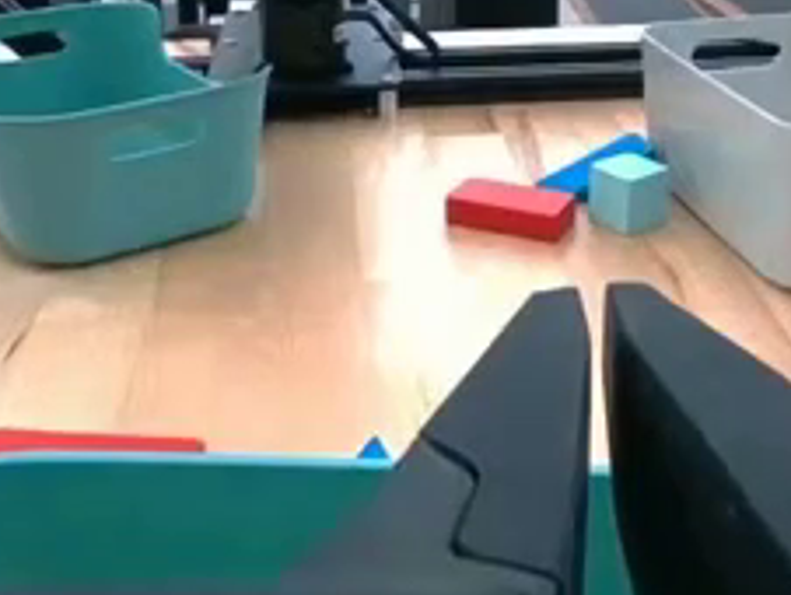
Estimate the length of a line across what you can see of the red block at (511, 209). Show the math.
Actual size ≈ 6.3 cm
Edge pixels: (450, 199), (571, 219)
Size in the image = √((571 - 450)² + (219 - 199)²) = 123 px
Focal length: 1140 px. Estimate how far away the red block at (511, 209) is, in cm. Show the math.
Distance = focal length × actual size / size in the image = 1140 × 6.3 / 123 = 58.4 cm
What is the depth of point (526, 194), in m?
0.58
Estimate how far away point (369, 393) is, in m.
0.44
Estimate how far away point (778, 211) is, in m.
0.50
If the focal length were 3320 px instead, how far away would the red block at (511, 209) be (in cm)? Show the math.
Distance = focal length × actual size / size in the image = 3320 × 6.3 / 123 = 170.0 cm
